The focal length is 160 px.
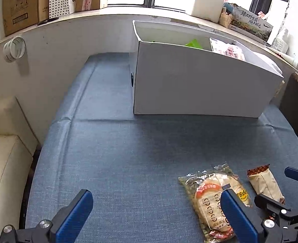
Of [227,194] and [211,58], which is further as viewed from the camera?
[211,58]

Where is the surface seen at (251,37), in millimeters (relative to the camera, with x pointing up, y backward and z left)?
(514, -650, -566)

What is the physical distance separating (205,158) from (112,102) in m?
0.180

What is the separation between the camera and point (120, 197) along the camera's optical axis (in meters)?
0.156

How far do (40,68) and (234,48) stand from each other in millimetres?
607

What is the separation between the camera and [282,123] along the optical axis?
0.310 metres

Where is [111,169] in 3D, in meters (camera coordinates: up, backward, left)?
(-0.058, -0.179, 0.046)

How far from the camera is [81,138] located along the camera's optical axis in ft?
0.682

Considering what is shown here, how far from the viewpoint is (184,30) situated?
33.8 cm

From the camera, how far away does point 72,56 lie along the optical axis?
440 mm

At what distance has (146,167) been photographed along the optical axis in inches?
7.35

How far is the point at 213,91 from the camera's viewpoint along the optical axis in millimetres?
234

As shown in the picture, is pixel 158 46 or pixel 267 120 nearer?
pixel 158 46

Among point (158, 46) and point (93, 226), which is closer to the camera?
point (93, 226)

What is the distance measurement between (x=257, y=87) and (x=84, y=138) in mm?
306

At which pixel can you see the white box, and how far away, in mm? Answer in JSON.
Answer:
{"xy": [200, 84], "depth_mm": 222}

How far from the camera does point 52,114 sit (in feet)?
1.956

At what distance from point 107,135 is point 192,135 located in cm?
12.7
